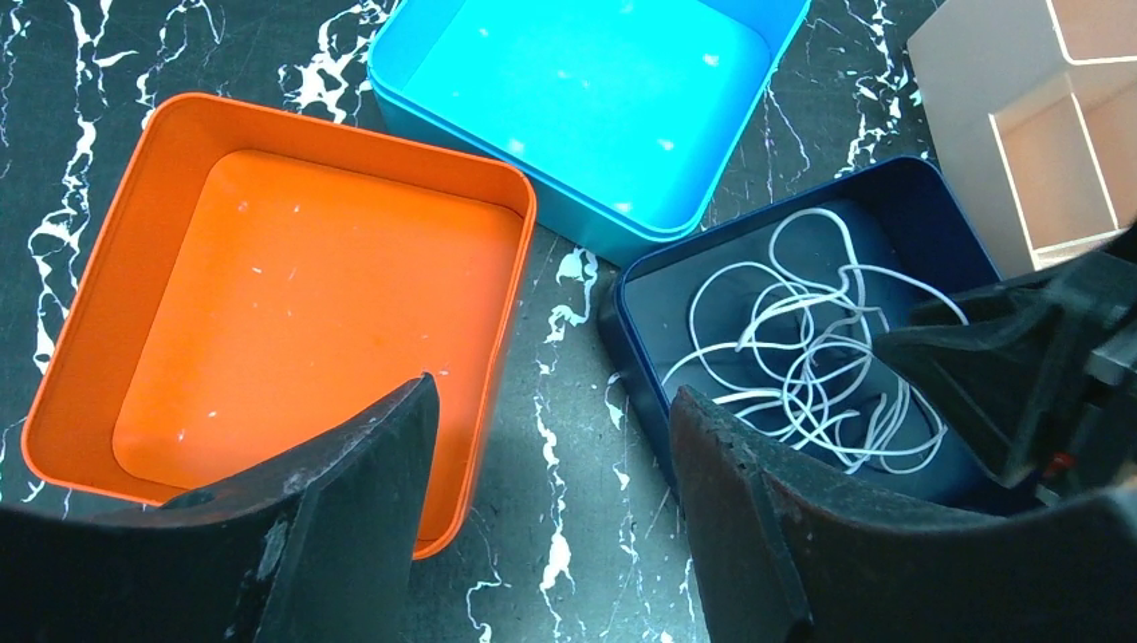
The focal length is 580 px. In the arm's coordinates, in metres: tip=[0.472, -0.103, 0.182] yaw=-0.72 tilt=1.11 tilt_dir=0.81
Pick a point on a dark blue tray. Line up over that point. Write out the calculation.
Dark blue tray: at (893, 204)
Spot straight below the gripper: (525, 432)
Gap right in the image ~ 0.206 m
Gap up in the image ~ 0.128 m
Image right, in the arm's axes = (cos(yaw), sin(yaw)) = (cos(-0.72), sin(-0.72)) = (0.752, -0.659)
Image up, in the arm's axes = (-sin(yaw), cos(yaw)) = (0.659, 0.752)
Move = gap right * image right + gap up * image up = 0.206 * (0.752, -0.659) + 0.128 * (0.659, 0.752) = (0.239, -0.039) m
Target = tip + move = (0.472, -0.103) + (0.239, -0.039) = (0.711, -0.142) m
Distance to move = sqrt(0.239**2 + (-0.039)**2) = 0.242 m
Already lined up (within 0.02 m)? 0.242 >= 0.02, so no
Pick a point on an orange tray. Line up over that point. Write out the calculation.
Orange tray: at (302, 277)
Spot straight below the gripper: (525, 432)
Gap right in the image ~ -0.122 m
Gap up in the image ~ 0.081 m
Image right, in the arm's axes = (cos(yaw), sin(yaw)) = (cos(-0.72), sin(-0.72)) = (0.752, -0.659)
Image up, in the arm's axes = (-sin(yaw), cos(yaw)) = (0.659, 0.752)
Move = gap right * image right + gap up * image up = -0.122 * (0.752, -0.659) + 0.081 * (0.659, 0.752) = (-0.038, 0.141) m
Target = tip + move = (0.472, -0.103) + (-0.038, 0.141) = (0.434, 0.038) m
Distance to move = sqrt((-0.038)**2 + 0.141**2) = 0.146 m
Already lined up (within 0.02 m)? 0.146 >= 0.02, so no
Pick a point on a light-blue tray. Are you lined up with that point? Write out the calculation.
Light-blue tray: at (598, 90)
Spot straight below the gripper: (525, 432)
Gap right in the image ~ 0.041 m
Gap up in the image ~ 0.204 m
Image right, in the arm's axes = (cos(yaw), sin(yaw)) = (cos(-0.72), sin(-0.72)) = (0.752, -0.659)
Image up, in the arm's axes = (-sin(yaw), cos(yaw)) = (0.659, 0.752)
Move = gap right * image right + gap up * image up = 0.041 * (0.752, -0.659) + 0.204 * (0.659, 0.752) = (0.165, 0.126) m
Target = tip + move = (0.472, -0.103) + (0.165, 0.126) = (0.637, 0.023) m
Distance to move = sqrt(0.165**2 + 0.126**2) = 0.208 m
Lined up (within 0.02 m)? 0.208 >= 0.02, so no
